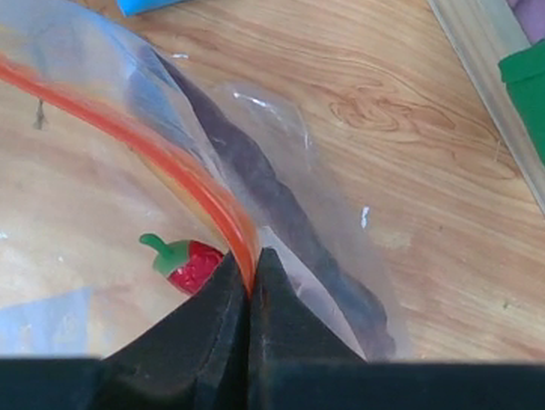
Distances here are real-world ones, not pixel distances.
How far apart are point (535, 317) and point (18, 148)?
1.128 ft

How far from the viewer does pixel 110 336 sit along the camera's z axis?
355 millimetres

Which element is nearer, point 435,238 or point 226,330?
point 226,330

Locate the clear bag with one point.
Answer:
(29, 207)

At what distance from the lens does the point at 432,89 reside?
1.242 feet

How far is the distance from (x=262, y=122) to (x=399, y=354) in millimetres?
170

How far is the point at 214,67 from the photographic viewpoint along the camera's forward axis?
1.193 feet

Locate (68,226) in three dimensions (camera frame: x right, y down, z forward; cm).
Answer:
(-12.3, 1.3, 35.3)

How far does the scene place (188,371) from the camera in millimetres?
75

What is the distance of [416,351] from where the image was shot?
375 millimetres

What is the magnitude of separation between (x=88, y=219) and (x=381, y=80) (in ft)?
0.67

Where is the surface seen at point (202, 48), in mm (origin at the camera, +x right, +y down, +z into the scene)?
(-44, -97, 363)

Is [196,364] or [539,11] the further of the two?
[539,11]

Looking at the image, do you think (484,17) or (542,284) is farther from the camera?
(542,284)

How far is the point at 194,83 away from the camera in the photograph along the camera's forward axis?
1.183ft

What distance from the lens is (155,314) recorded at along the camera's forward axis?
35.8cm

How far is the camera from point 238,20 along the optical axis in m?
0.37

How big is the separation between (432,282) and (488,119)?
0.371 feet
